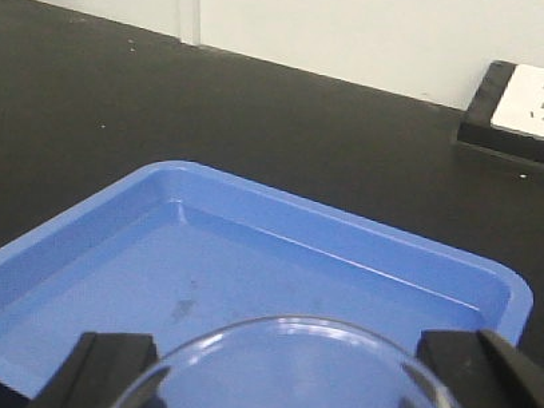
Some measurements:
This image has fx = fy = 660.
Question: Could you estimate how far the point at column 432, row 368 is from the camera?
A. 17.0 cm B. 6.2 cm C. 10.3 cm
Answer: C.

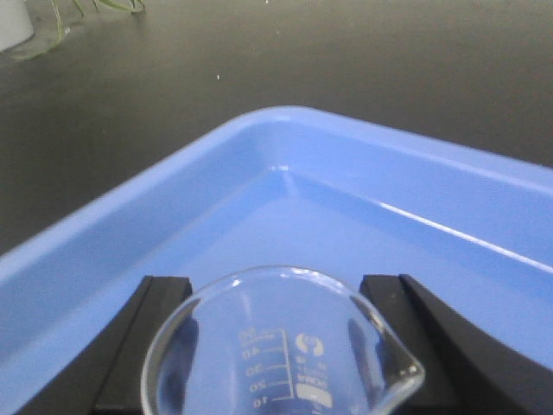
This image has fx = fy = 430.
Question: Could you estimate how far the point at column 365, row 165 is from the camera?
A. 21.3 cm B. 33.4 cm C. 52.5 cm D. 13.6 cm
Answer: A.

